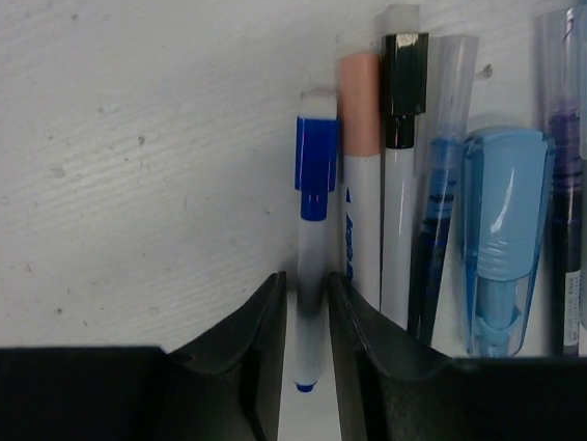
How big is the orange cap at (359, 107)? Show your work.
Real size ≈ 3.0 cm
Endpoints: (359, 53), (360, 156)
Apparent size = √((360 - 359)² + (156 - 53)²) = 103 px
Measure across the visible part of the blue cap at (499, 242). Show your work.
Real size ≈ 2.5 cm
Endpoints: (460, 237), (539, 247)
Apparent size = √((539 - 460)² + (247 - 237)²) = 80 px
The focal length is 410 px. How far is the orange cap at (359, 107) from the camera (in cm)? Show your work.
Depth = focal length · real size / apparent size = 410 · 3.0 / 103 = 11.9 cm
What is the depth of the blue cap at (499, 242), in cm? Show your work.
Depth = focal length · real size / apparent size = 410 · 2.5 / 80 = 12.8 cm
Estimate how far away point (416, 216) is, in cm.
13.7
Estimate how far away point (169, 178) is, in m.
0.14
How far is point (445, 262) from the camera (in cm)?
14.6
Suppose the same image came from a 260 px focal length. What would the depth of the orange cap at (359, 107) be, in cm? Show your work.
Depth = focal length · real size / apparent size = 260 · 3.0 / 103 = 7.6 cm
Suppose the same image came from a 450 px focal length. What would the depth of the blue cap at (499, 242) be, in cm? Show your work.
Depth = focal length · real size / apparent size = 450 · 2.5 / 80 = 14.1 cm
